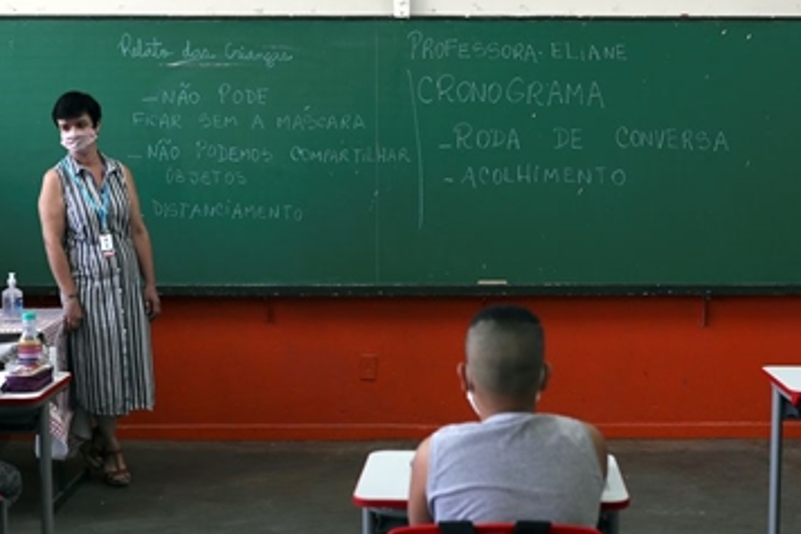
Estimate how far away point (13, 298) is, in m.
4.34
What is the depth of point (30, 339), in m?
3.43
